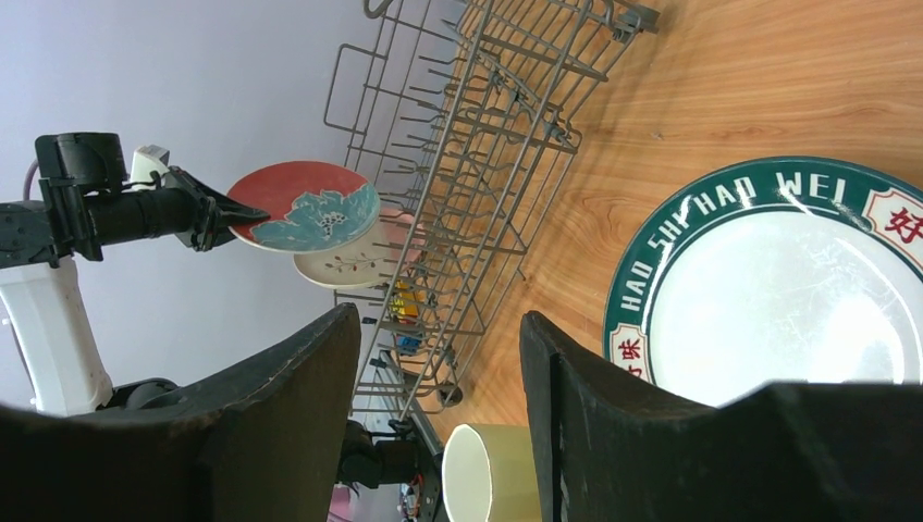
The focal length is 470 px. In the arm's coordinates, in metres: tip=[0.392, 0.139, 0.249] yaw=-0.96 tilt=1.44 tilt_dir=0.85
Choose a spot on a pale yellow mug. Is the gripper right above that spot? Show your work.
Pale yellow mug: at (489, 464)
Where the gripper would land: (799, 367)
Offset right in the image ≈ -0.184 m
Offset up in the image ≈ -0.043 m
Image right, in the arm's axes = (cos(yaw), sin(yaw)) = (cos(-0.96), sin(-0.96)) = (0.574, -0.819)
Image up, in the arm's axes = (-sin(yaw), cos(yaw)) = (0.819, 0.574)
Move = offset right * image right + offset up * image up = -0.184 * (0.574, -0.819) + (-0.043) * (0.819, 0.574) = (-0.141, 0.126) m
Target = tip + move = (0.392, 0.139) + (-0.141, 0.126) = (0.251, 0.265) m
Distance to move = sqrt((-0.141)^2 + 0.126^2) = 0.189 m
Lined up (within 0.02 m)? 0.189 >= 0.02, so no
